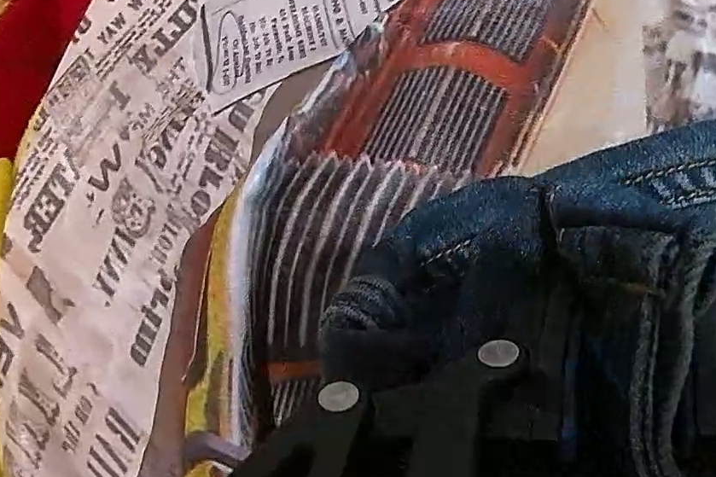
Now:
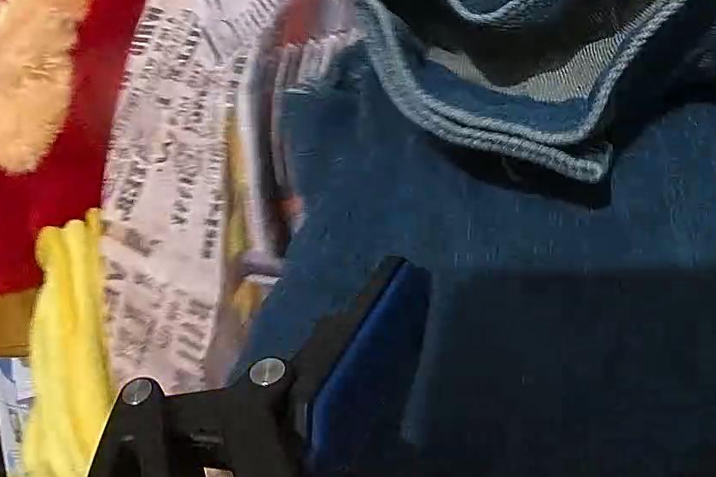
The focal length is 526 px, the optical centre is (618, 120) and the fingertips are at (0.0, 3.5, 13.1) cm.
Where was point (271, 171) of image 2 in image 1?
[268, 338]
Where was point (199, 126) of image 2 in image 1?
[159, 174]
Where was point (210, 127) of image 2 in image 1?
[174, 183]
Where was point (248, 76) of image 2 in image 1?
[257, 169]
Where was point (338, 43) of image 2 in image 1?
[405, 176]
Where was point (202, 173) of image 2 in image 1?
[150, 239]
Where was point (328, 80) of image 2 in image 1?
[392, 263]
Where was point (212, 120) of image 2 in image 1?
[178, 175]
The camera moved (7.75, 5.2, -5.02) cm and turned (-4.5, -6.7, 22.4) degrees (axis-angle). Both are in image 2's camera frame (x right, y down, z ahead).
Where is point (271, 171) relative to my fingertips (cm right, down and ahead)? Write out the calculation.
In image 1: (268, 338)
Lens distortion: too large to triangulate
Depth ≈ 16.2 cm
Right of the camera ≈ -12.7 cm
Down from the camera ≈ 1.9 cm
From the fingertips = (right, down, depth) - fingertips = (-12.7, 1.9, 16.2) - (0.0, 3.5, 13.1) = (-12.7, -1.6, 3.1) cm
Between the fingers? no
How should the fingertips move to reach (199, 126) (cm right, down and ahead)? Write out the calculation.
In image 1: (159, 174)
Lens distortion: too large to triangulate
Depth ≈ 18.0 cm
Right of the camera ≈ -18.8 cm
Down from the camera ≈ 0.3 cm
From the fingertips = (right, down, depth) - fingertips = (-18.8, 0.3, 18.0) - (0.0, 3.5, 13.1) = (-18.8, -3.2, 4.9) cm
Between the fingers? no
